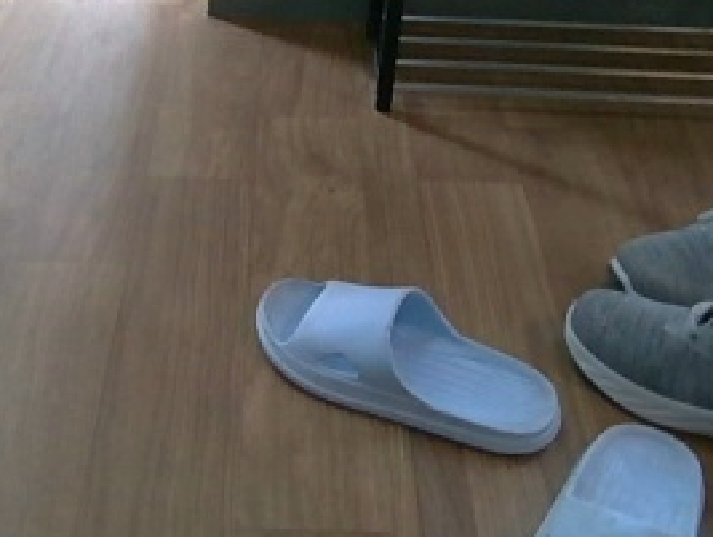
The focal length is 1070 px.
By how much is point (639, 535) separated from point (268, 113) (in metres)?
0.611

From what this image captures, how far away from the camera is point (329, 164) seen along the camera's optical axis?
3.429 ft

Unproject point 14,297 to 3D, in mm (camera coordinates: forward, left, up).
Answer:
(853, 280, -25)

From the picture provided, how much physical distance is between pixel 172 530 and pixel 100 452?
0.272 ft

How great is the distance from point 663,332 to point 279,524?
0.310 m

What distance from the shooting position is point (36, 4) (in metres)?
1.304

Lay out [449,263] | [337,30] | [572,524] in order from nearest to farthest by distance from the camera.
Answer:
[572,524] < [449,263] < [337,30]

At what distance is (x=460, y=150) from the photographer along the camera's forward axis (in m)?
1.083

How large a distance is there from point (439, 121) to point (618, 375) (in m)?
0.403

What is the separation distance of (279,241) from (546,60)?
476 mm

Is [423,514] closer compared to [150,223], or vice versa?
[423,514]

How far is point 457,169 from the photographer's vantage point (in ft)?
3.463

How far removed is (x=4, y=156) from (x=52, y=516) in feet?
1.489

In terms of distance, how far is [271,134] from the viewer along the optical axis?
108.5 centimetres

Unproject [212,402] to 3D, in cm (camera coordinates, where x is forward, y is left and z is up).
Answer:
(78.2, 10.6, -9.7)

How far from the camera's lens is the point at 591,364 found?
2.701 feet

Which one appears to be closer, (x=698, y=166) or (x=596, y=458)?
(x=596, y=458)

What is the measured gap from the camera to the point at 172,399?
781mm

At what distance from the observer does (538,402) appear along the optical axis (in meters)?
0.786

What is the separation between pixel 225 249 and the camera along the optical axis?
36.48 inches

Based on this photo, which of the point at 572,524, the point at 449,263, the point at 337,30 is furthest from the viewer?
the point at 337,30

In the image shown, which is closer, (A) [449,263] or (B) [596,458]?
(B) [596,458]

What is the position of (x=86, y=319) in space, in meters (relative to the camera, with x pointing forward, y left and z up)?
(0.839, 0.216, -0.041)
